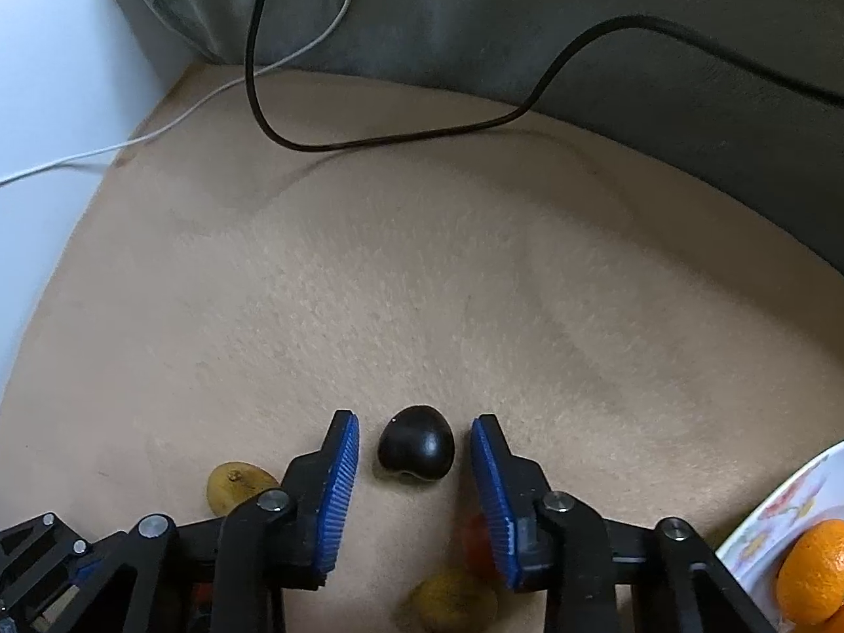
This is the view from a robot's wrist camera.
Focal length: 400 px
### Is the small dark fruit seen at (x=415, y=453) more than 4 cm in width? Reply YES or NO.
NO

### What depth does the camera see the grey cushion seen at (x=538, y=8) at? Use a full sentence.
Along the camera's viewing axis, the grey cushion seen at (x=538, y=8) is 11.1 cm out.

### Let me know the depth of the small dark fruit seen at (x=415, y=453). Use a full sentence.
The camera sees the small dark fruit seen at (x=415, y=453) at a depth of 11.2 cm.

